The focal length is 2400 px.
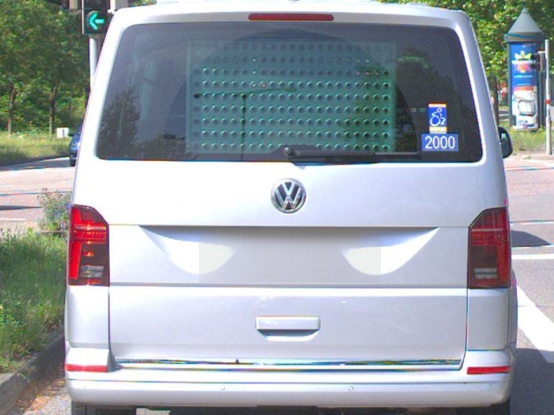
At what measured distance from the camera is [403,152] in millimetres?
9228

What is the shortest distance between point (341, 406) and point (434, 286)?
22.8 inches

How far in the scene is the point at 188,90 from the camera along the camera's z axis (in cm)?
927

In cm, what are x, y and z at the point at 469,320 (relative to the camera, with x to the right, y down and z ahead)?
(74, 43, 922)

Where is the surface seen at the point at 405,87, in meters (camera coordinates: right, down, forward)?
(0.50, -0.47, 9.30)

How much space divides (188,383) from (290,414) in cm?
42

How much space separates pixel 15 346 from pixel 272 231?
3.81 m

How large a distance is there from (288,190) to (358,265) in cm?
50

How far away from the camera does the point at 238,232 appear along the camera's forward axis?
957 centimetres

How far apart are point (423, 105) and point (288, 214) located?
673 millimetres

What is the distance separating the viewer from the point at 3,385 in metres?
11.8

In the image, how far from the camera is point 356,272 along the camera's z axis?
924 cm

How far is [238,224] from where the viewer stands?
30.3ft

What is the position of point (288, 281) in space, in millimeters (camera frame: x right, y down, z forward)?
(46, 282, 9184)

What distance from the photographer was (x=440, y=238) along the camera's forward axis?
30.2ft

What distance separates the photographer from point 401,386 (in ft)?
30.3

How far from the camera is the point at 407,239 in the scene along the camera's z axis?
366 inches
